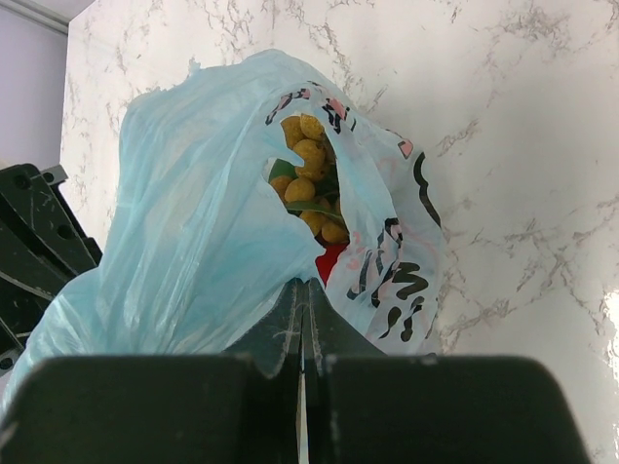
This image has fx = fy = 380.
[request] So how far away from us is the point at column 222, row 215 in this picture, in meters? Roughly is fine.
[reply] ~0.14 m
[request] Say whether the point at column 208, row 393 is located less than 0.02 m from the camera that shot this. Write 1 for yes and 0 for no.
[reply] 0
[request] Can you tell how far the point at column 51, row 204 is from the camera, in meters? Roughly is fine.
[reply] ~0.20 m
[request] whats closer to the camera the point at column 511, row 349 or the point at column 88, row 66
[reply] the point at column 511, row 349
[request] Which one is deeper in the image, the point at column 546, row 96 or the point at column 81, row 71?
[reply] the point at column 81, row 71
